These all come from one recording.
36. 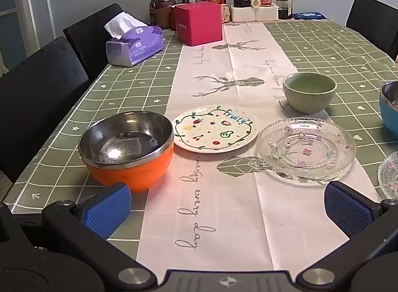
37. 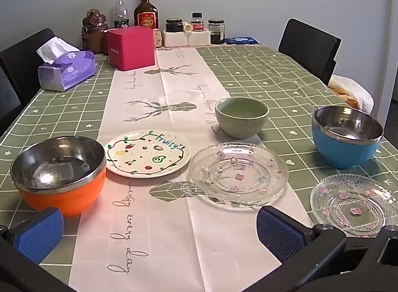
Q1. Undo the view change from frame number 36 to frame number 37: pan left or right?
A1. left

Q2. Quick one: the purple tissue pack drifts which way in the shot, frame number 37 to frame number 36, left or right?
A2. right

